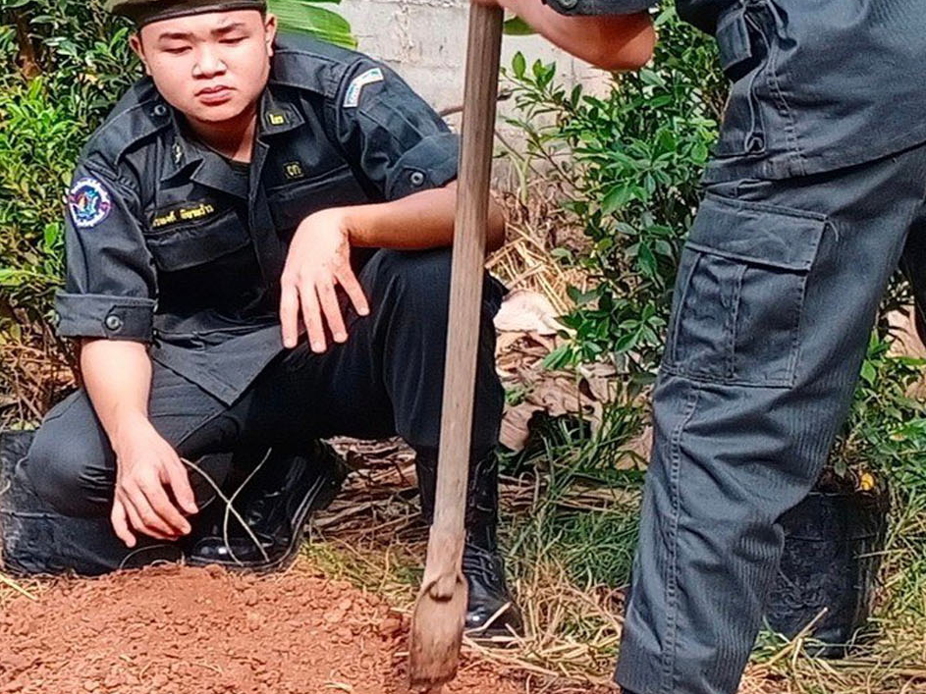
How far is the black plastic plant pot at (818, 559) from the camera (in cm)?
373.4
